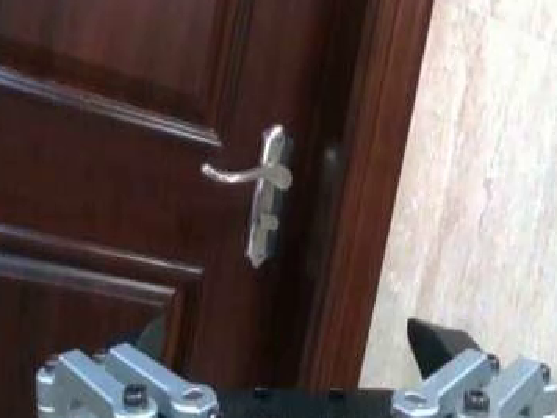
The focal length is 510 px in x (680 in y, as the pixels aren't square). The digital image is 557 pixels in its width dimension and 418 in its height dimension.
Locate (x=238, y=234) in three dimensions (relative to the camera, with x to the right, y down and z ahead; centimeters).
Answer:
(-5.4, 2.4, 68.9)

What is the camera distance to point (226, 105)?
666 millimetres

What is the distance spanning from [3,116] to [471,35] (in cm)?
58.0

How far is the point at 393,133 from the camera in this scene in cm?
62.0

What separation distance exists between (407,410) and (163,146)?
546mm

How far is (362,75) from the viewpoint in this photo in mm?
624

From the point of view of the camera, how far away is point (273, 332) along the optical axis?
708 mm

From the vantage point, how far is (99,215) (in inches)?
24.88

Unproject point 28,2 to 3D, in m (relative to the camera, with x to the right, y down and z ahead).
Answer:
(-0.293, -0.181, 0.582)

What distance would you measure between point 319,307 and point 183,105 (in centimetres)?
25.5

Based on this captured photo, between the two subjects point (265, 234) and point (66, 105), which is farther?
point (265, 234)

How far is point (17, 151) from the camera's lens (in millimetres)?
596

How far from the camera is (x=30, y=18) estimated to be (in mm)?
584

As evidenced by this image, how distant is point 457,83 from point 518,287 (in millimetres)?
234

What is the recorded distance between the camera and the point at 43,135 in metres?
0.60

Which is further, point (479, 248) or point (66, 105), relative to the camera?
point (479, 248)

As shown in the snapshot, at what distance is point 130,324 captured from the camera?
65.7cm

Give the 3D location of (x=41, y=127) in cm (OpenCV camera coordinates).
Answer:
(-28.3, -7.3, 60.0)

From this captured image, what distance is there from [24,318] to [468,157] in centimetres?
58.0

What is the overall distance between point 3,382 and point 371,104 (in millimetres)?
512
